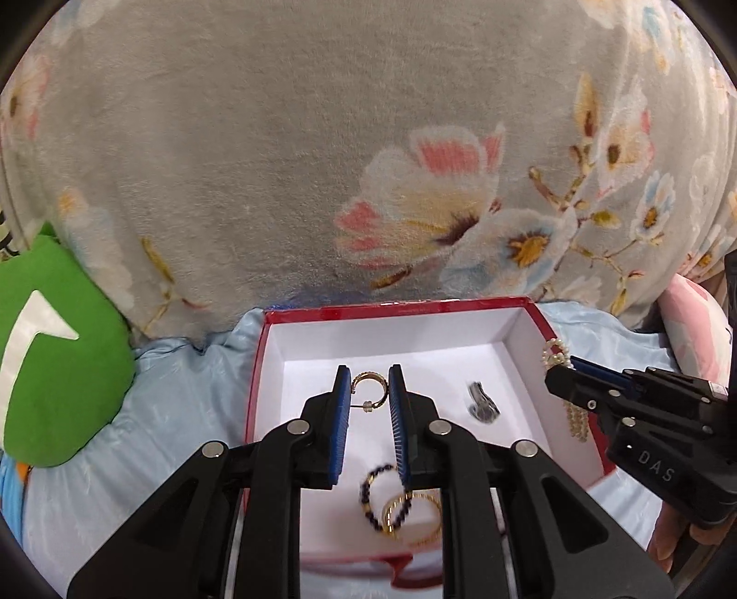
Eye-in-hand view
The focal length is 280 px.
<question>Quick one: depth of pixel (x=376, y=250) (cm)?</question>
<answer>31.8</answer>
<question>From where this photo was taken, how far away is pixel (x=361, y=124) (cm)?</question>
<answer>20.9</answer>
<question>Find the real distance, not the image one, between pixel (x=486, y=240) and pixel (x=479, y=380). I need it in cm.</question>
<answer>17.9</answer>
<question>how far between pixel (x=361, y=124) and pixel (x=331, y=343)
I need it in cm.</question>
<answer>23.9</answer>
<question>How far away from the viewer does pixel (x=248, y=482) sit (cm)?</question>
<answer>6.1</answer>
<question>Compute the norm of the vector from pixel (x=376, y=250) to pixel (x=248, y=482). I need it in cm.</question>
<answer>28.1</answer>
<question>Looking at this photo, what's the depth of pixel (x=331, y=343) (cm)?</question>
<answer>33.2</answer>
